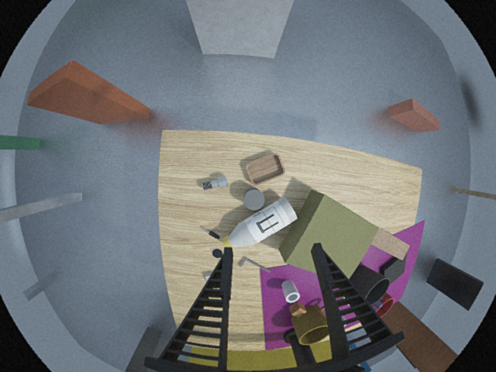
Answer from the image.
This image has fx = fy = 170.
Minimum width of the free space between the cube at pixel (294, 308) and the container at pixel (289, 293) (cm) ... 6.0
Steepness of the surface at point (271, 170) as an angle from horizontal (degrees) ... 0
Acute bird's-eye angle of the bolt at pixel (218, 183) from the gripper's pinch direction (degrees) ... 11
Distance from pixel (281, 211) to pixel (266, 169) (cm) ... 8.9
